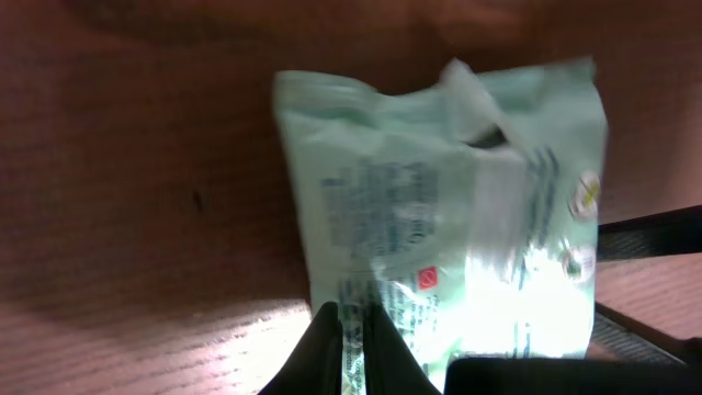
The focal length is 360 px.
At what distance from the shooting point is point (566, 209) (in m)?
0.09

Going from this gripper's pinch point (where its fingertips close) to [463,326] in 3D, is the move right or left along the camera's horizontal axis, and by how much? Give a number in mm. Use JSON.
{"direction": "right", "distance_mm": 31}

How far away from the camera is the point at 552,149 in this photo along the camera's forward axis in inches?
3.43

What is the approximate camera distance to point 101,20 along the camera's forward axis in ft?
0.24

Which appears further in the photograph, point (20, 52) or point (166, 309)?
point (166, 309)

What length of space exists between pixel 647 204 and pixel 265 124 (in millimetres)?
146

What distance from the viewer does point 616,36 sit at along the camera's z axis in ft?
0.37

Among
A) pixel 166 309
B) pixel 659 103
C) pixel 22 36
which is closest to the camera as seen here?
pixel 22 36

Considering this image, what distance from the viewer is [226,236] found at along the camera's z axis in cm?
9.2

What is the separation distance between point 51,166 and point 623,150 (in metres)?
0.17

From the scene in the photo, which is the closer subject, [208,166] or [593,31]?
[208,166]

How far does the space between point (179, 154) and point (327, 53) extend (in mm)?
43

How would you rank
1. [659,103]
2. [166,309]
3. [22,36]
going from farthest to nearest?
[659,103] → [166,309] → [22,36]

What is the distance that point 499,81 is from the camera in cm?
9.4

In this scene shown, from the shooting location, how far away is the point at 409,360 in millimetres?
64

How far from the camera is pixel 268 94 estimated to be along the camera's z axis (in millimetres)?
87

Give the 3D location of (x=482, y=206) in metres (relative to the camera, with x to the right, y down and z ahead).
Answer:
(0.032, 0.002, 0.088)

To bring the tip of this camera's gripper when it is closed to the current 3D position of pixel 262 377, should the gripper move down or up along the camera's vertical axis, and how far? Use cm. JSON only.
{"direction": "down", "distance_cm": 2.0}

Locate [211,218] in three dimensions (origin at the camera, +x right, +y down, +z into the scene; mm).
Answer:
(-36, 5, 90)

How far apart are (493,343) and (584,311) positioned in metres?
0.03

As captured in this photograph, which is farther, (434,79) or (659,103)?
(659,103)

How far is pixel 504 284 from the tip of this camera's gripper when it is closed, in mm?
43

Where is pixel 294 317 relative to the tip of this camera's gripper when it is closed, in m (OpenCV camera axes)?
(-0.016, 0.001, 0.009)

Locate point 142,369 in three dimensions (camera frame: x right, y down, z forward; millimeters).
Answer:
(-57, 46, 94)

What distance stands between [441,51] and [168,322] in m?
0.10

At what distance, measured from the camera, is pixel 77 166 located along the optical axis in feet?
0.26
